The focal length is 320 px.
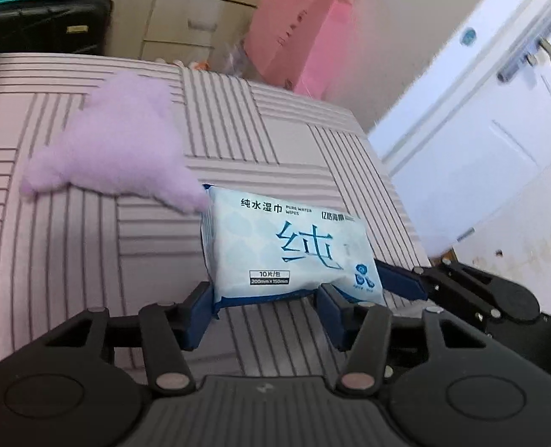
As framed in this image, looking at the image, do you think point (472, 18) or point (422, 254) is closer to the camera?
point (422, 254)

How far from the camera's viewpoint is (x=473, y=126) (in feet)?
1.937

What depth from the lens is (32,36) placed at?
0.444m

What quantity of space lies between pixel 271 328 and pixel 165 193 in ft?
0.321

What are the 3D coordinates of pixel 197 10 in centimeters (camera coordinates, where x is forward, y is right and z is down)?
(79.7, -23.5, -66.3)

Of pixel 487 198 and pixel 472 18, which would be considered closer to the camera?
pixel 472 18

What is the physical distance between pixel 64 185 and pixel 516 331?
0.950ft

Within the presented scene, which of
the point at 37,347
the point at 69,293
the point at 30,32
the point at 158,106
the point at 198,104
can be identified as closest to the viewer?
the point at 37,347

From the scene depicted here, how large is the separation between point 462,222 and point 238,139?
45.54 inches

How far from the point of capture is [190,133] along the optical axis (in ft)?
0.747

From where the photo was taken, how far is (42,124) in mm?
165

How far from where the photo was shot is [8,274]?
0.378 ft

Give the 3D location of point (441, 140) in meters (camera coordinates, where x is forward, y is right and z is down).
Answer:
(0.615, 0.371, -0.182)

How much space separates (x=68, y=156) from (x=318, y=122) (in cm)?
25.2

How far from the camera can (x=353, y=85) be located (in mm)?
587

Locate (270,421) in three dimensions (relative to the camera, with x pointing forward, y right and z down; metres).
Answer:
(0.047, -0.001, 0.035)

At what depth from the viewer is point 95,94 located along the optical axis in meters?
0.165

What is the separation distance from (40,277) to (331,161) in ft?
0.831

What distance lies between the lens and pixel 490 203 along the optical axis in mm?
1011

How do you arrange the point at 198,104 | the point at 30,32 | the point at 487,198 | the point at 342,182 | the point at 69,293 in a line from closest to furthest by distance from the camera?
the point at 69,293 < the point at 198,104 < the point at 342,182 < the point at 30,32 < the point at 487,198

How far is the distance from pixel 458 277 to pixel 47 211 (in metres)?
0.262

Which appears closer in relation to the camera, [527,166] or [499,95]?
[499,95]

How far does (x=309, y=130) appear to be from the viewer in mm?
303
